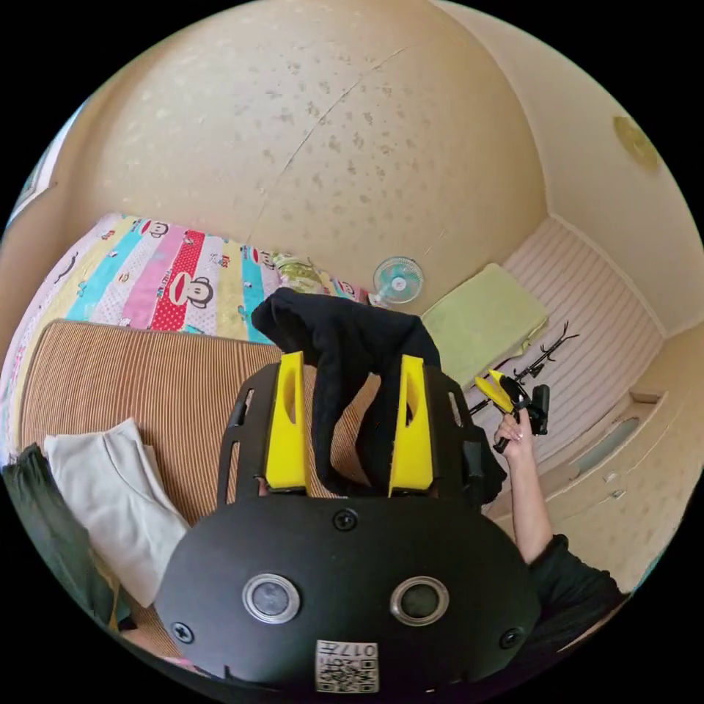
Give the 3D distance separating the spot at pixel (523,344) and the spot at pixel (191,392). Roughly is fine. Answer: 237 centimetres
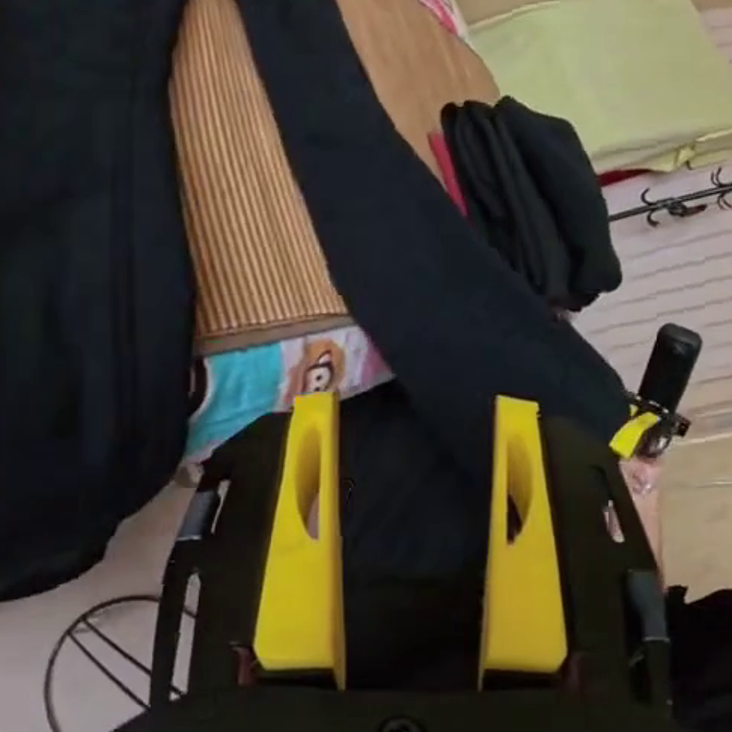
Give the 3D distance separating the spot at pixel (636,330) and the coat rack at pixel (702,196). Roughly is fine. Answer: 78 centimetres
